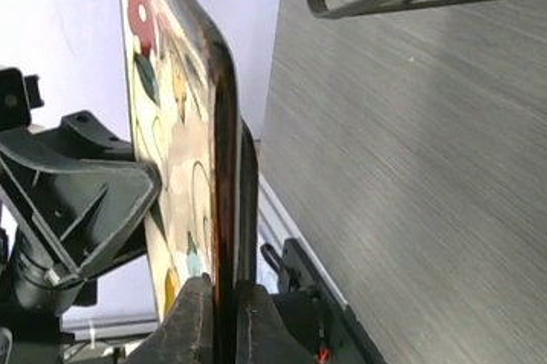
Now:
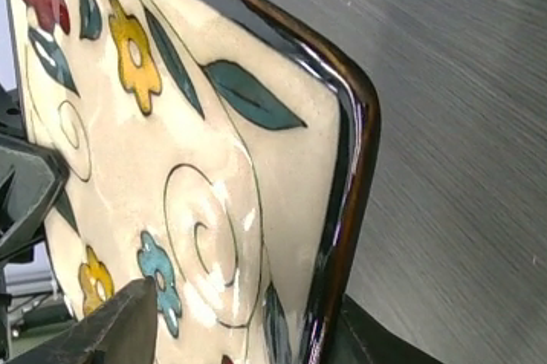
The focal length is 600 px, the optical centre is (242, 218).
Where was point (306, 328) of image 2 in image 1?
moved
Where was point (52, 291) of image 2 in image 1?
[90, 339]
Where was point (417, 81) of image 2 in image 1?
[484, 126]
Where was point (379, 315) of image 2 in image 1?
[442, 353]
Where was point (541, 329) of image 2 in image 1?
out of view
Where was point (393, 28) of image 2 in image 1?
[458, 79]
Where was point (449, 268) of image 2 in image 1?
[520, 300]
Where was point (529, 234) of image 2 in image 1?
out of view
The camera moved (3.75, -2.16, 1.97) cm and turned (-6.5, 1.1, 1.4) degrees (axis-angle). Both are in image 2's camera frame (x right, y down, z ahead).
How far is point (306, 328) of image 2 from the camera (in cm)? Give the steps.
In image 1: it moved, so can't triangulate
Depth by eye ≈ 12.3 cm
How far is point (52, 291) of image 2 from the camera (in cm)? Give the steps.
In image 1: (90, 339)
Lens distortion: small
Without the rotation = (90, 339) rotated by (6.5, -1.1, -1.4) degrees = (82, 274)
Parallax in x = 82 − 52 = 30 px
Pixels from centre = 82 − 242 = -160 px
Depth = (focal length × move right − pixels from centre × move ahead) ÷ parallax = (600 × 3.75 − (-160) × 1.97) ÷ 30 = (2250 − (-315.2)) ÷ 30 = 2565.2 ÷ 30 = 85.5 cm
